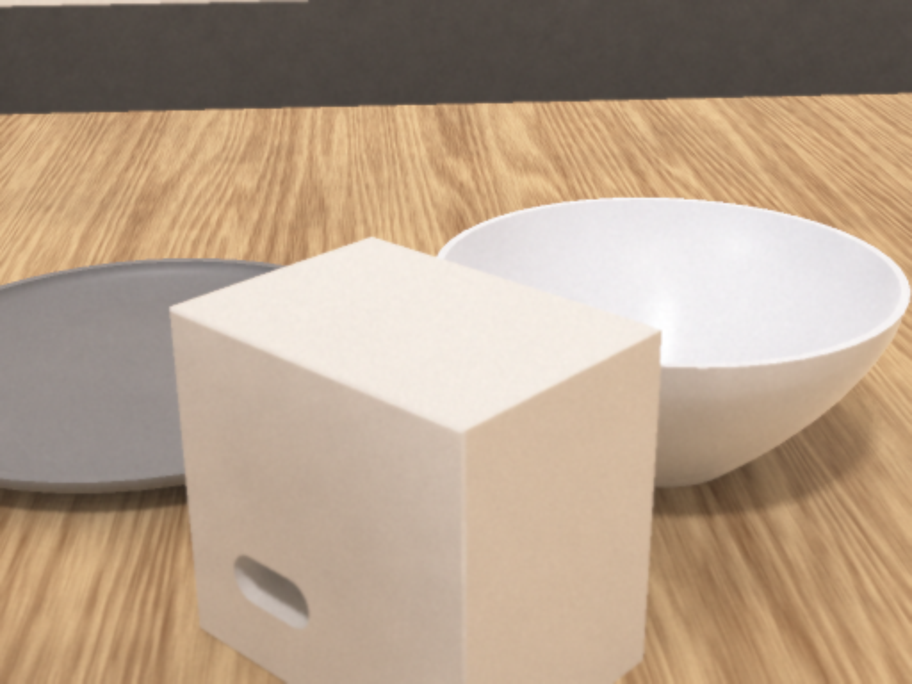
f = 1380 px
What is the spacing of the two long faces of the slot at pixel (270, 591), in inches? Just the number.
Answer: 0.4
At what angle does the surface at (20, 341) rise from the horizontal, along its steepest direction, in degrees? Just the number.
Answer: 0
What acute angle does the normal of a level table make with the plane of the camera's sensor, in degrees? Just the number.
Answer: 24
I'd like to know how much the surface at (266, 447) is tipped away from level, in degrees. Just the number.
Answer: 90
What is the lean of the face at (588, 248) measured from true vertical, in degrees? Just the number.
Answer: 26
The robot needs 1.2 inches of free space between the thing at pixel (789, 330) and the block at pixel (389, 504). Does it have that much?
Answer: Nope
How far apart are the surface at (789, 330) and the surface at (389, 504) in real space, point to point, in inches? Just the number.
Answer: 6.5
